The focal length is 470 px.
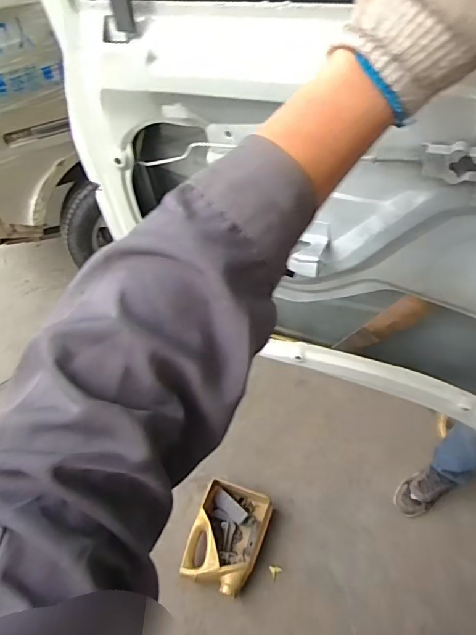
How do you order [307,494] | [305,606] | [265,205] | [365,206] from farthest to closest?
1. [307,494]
2. [305,606]
3. [365,206]
4. [265,205]

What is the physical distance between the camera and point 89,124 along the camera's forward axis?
525 mm

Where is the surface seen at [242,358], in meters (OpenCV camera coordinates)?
(0.002, 0.022, 0.252)

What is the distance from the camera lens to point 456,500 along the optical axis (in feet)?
4.92

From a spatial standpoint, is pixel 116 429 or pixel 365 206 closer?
pixel 116 429

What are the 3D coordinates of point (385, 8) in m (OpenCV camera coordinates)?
(0.077, -0.162, 0.247)

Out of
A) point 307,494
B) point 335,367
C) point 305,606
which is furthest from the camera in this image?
point 307,494

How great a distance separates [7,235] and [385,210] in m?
1.76

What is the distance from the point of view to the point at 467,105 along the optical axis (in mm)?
345

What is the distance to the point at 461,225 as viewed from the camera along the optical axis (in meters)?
0.43

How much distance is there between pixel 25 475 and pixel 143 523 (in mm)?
70

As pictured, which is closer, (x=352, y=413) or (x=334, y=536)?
(x=334, y=536)

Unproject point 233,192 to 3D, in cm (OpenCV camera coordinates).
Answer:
(-0.2, -6.4, 24.2)

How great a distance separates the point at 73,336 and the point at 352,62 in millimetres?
204

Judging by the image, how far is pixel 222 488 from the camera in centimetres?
147.9

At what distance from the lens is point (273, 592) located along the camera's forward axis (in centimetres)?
135.2

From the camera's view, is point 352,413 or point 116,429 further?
point 352,413

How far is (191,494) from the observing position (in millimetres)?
1512

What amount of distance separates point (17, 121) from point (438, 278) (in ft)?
5.18

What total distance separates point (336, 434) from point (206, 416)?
4.617 feet

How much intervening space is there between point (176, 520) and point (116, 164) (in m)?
1.21

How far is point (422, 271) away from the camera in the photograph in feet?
1.62

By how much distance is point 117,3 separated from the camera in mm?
401
